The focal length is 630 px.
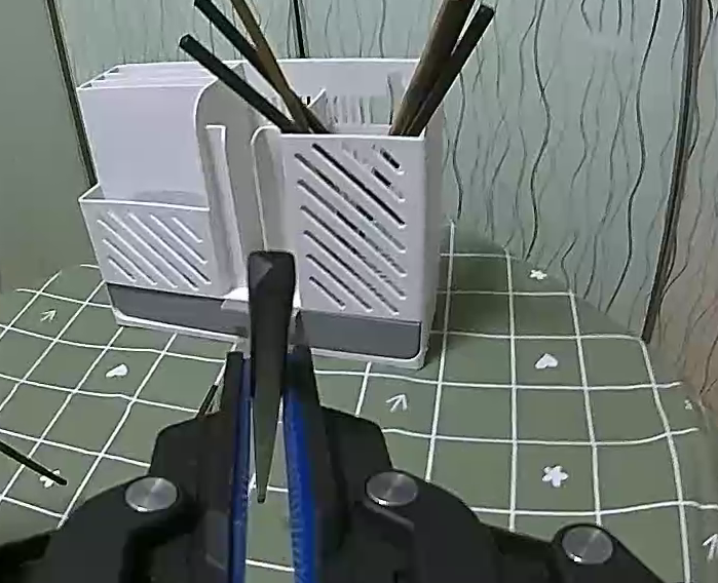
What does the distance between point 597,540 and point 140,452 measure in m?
0.336

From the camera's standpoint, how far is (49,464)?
1.149ft

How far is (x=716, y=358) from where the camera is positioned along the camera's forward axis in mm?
685

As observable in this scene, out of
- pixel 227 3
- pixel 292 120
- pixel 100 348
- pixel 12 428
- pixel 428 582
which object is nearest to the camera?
pixel 428 582

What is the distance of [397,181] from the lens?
342mm

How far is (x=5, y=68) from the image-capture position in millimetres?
805

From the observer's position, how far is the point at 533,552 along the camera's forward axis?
0.261ft

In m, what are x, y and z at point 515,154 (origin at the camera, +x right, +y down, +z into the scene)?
(0.178, -0.149, 0.684)

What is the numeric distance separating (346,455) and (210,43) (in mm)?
780

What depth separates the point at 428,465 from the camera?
0.351m

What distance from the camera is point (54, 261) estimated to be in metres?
1.000

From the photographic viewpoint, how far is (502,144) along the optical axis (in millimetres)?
685

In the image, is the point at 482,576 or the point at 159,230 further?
the point at 159,230

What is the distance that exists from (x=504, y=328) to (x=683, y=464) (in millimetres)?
170

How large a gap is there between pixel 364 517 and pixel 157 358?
0.378 metres

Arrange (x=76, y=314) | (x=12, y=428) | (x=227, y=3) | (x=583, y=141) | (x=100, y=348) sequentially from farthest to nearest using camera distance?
(x=227, y=3) > (x=583, y=141) > (x=76, y=314) > (x=100, y=348) > (x=12, y=428)

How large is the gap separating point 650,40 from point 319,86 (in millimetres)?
369

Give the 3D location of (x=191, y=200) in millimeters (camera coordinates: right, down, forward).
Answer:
(-111, -60, 406)

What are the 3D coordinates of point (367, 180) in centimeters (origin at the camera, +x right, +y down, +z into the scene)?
(0.5, -6.1, 34.6)

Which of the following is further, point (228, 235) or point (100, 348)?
point (100, 348)

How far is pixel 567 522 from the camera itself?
313 millimetres

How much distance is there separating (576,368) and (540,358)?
27mm

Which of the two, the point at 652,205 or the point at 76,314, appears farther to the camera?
the point at 652,205
